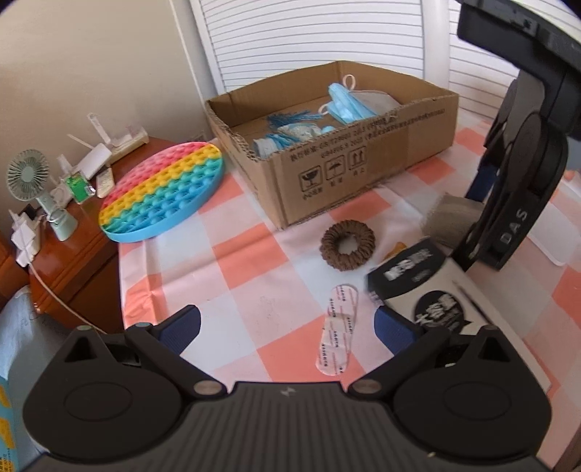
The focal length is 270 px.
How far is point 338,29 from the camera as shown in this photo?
46.9cm

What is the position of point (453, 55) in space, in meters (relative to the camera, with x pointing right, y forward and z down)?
(0.306, 0.334, -0.347)

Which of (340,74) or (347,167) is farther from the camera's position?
(340,74)

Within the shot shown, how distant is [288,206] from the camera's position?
0.744 feet

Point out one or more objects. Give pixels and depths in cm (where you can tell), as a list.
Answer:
- rainbow bubble mat (163, 189): 32.0 cm
- wooden side table (73, 254): 39.0 cm
- brown knitted ring (348, 245)
- cardboard box (327, 171): 22.1 cm
- sticking plaster (338, 327): 18.0 cm

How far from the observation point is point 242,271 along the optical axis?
0.745ft

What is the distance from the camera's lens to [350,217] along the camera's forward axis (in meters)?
0.245

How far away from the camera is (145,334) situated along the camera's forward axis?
0.082 meters

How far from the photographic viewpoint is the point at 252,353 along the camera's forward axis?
0.178m

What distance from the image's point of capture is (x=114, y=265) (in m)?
0.454

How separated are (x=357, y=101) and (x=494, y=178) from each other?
19.8cm

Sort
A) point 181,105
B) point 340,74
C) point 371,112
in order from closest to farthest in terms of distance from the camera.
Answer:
1. point 371,112
2. point 340,74
3. point 181,105

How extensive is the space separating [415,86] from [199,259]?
33.9 cm

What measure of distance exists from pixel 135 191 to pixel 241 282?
235 mm

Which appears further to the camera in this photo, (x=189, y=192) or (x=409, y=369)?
(x=189, y=192)

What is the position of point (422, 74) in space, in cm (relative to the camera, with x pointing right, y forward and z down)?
(28.2, 43.1, -35.5)

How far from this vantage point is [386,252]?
0.696 ft

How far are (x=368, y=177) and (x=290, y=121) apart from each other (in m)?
0.177
